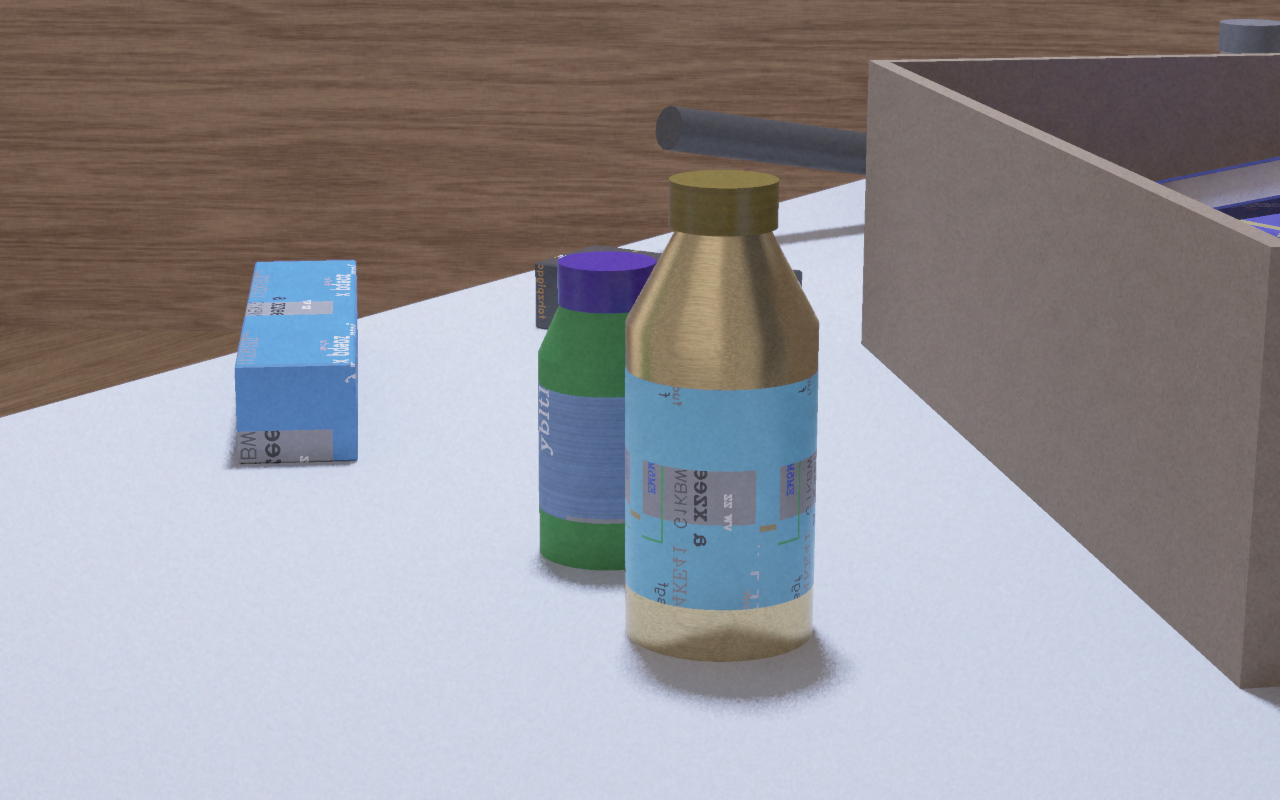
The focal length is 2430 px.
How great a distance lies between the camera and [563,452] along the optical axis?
736 mm

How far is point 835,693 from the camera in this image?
2.113ft

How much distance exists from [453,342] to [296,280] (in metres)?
0.082

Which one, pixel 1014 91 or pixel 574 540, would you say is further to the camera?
pixel 1014 91

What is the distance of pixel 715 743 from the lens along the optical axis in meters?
0.611

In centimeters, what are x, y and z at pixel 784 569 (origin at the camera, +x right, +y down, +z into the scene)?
(4.0, 4.6, 66.6)

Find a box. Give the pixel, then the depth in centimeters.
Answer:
(299, 364), 84.4 centimeters

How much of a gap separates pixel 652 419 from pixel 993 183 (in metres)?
0.233

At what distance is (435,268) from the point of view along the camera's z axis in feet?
15.094

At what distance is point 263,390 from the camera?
845 millimetres

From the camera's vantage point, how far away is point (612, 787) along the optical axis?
585 millimetres

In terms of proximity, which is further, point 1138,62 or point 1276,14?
point 1276,14

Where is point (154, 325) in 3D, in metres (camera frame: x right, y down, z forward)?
(-0.931, -0.143, 4.654)

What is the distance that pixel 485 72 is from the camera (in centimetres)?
450.2

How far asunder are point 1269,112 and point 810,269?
0.246 metres

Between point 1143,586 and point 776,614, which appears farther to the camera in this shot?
point 1143,586

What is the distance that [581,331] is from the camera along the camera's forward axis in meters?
0.728
